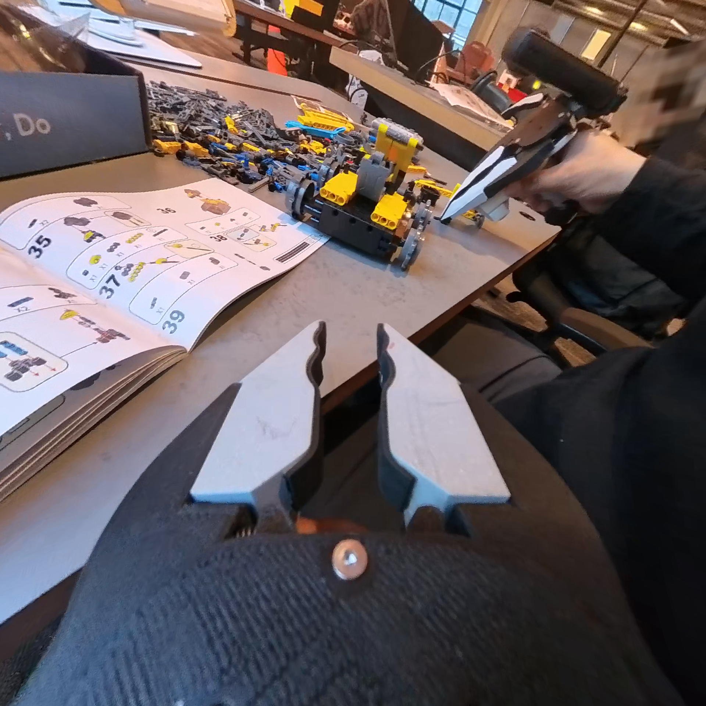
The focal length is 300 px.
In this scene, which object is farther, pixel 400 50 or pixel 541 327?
pixel 541 327

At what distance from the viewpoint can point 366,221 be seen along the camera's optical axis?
250 millimetres

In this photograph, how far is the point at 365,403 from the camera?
0.181 meters

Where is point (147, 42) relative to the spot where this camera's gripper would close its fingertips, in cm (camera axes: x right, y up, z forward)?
(-36.1, 53.2, 36.9)

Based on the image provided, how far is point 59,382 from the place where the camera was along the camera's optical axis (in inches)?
3.86

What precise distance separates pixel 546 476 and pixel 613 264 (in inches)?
43.29

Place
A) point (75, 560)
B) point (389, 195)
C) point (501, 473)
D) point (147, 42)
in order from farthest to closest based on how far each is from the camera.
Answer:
point (147, 42) → point (389, 195) → point (75, 560) → point (501, 473)

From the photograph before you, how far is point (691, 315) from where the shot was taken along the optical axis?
0.226 m

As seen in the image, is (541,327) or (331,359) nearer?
(331,359)

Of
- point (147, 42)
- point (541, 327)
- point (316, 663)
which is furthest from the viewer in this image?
point (541, 327)

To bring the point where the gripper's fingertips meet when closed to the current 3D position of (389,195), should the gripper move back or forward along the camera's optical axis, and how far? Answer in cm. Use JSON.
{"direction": "forward", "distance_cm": 13.8}

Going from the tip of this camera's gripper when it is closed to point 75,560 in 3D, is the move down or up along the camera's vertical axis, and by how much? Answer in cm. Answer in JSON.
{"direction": "down", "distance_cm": 8.0}

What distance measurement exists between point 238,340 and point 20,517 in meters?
0.103

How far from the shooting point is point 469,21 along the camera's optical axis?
4.904 m

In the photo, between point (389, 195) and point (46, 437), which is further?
point (389, 195)

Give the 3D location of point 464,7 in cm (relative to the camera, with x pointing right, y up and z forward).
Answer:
(182.1, 566.2, 485.0)

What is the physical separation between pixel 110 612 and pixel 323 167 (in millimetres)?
351

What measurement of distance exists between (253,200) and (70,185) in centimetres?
12.8

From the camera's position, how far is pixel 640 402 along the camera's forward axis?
0.185 m

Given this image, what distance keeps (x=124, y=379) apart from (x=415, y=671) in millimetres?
132

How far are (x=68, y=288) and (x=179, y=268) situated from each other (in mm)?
49

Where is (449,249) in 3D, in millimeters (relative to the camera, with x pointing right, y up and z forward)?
(116, 124, 353)

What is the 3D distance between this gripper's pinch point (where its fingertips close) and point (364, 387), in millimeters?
54

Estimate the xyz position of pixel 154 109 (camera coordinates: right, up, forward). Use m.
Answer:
(-0.221, 0.272, 0.330)

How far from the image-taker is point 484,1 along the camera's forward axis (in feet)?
15.838

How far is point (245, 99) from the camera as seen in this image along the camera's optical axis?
0.497 m

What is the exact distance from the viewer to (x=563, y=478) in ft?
0.592
